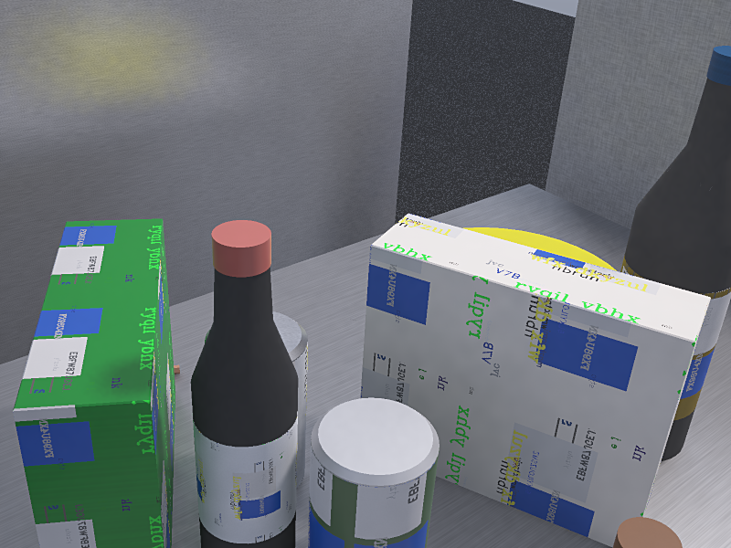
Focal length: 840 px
[request] What is the depth value of the bottle seen at (245,403) in centimetres? No need to be exact.
[reply] 45
[request] What is the depth value of the box seen at (530,369) in centimetres? No need to be exact.
[reply] 53
[request] What is the depth value of the point at (299,454) in centimetres? No need to be exact.
[reply] 57
